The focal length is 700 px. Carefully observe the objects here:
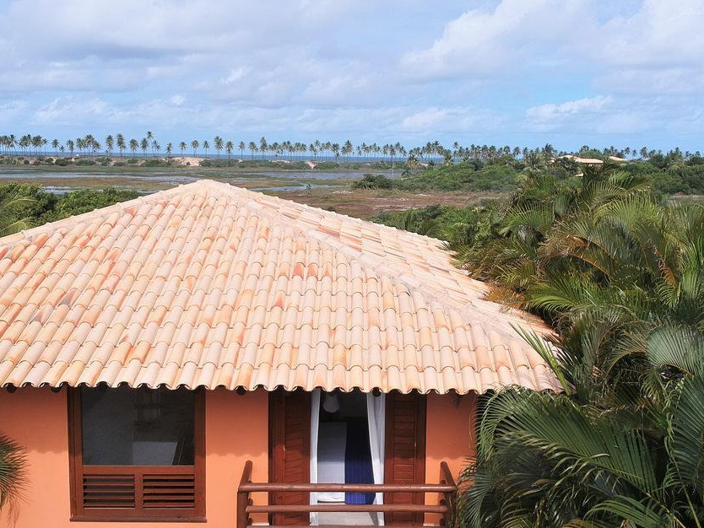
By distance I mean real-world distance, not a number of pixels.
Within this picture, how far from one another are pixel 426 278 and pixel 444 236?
819 centimetres

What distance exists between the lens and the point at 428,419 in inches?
328

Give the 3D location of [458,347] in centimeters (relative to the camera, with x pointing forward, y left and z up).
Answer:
(794, -120, -94)

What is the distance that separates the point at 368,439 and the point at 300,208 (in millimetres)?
5956

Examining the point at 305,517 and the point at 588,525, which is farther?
the point at 305,517

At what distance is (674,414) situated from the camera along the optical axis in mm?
4989

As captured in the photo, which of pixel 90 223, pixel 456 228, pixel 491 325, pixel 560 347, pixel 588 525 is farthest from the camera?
pixel 456 228

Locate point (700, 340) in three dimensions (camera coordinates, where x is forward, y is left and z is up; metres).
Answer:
(5.37, -2.67, -0.58)

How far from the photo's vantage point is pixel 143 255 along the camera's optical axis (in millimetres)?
9610

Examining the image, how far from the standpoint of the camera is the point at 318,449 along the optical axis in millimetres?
8959

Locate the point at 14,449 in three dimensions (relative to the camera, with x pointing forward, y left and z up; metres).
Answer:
(8.13, 3.83, -2.11)

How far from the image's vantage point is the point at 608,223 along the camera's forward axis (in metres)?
8.26

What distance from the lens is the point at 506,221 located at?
11.6 meters

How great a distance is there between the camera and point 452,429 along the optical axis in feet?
27.3

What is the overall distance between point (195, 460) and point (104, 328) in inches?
73.5

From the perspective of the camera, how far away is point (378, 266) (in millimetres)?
9452

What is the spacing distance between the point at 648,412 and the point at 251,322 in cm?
448

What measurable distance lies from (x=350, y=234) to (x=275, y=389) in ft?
16.5

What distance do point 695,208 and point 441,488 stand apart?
446cm

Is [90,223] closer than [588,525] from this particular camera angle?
No

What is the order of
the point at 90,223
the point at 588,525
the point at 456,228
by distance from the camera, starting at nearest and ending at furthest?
the point at 588,525, the point at 90,223, the point at 456,228

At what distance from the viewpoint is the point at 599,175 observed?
11.1 meters
